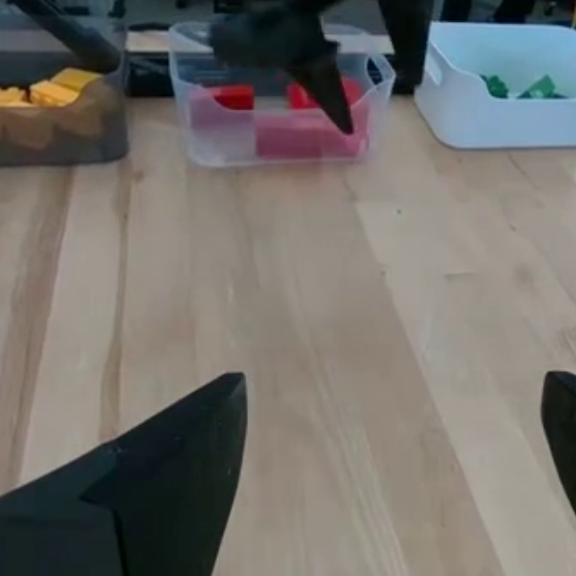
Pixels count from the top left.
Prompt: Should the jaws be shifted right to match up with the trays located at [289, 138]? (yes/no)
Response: No.

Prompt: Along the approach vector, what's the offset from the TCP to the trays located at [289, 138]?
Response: Still 394 millimeters.

